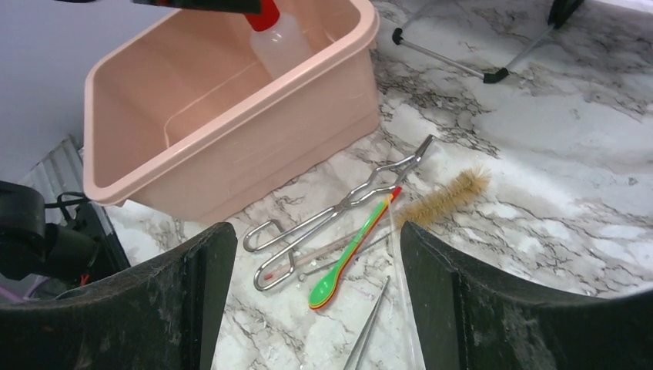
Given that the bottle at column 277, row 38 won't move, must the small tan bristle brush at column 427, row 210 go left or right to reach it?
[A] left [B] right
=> A
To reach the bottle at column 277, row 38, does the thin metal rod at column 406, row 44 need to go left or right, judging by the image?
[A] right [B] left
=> B
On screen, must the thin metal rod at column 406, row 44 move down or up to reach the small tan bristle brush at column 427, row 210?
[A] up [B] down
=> B
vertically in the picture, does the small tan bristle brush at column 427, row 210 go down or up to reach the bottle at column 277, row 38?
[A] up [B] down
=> A
